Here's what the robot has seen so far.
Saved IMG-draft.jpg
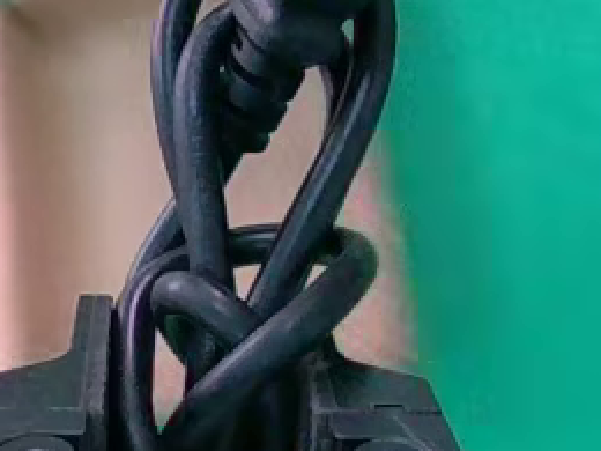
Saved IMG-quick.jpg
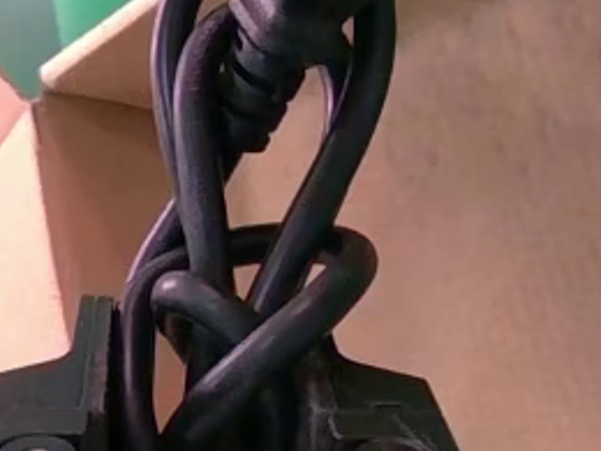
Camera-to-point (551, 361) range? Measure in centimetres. About 25.4 cm.
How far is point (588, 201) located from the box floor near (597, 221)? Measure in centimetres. It's about 0.5 cm.
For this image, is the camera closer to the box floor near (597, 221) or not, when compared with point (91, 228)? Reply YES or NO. YES
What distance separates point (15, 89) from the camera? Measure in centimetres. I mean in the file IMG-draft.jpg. Point (15, 89) sits about 51.0 cm away.
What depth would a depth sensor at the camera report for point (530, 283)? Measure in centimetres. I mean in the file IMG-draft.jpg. About 44.3 cm.
